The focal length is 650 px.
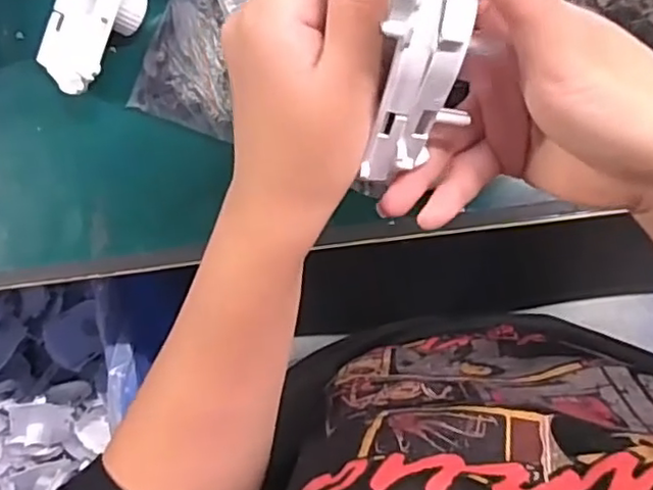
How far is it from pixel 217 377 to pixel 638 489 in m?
0.16

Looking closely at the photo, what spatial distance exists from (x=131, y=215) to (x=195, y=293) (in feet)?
0.35

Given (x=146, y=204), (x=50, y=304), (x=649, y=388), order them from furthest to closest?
(x=50, y=304)
(x=146, y=204)
(x=649, y=388)

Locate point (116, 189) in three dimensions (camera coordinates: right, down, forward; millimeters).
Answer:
(-123, -33, 370)

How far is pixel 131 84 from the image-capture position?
371 mm

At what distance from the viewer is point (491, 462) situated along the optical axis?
247 mm

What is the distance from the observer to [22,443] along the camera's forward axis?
0.72m

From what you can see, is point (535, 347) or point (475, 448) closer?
point (475, 448)

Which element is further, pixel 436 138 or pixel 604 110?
pixel 436 138

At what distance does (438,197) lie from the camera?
258 mm

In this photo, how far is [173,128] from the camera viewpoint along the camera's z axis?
36.7 centimetres

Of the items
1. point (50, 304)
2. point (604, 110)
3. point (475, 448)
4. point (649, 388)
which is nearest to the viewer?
point (604, 110)

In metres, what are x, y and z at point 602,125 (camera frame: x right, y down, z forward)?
(0.091, -0.040, 0.220)

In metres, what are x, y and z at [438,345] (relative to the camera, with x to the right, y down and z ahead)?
(0.072, 0.065, 0.434)

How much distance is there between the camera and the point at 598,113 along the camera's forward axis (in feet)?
0.72

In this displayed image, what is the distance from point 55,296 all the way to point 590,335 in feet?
1.89

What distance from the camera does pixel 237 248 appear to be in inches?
10.49

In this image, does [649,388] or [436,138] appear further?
[649,388]

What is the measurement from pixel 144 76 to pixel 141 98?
0.043 ft

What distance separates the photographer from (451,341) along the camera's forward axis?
0.43 m

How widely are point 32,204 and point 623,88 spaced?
31.9 centimetres

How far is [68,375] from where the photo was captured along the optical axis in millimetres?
743

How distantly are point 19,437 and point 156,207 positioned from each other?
1.608ft
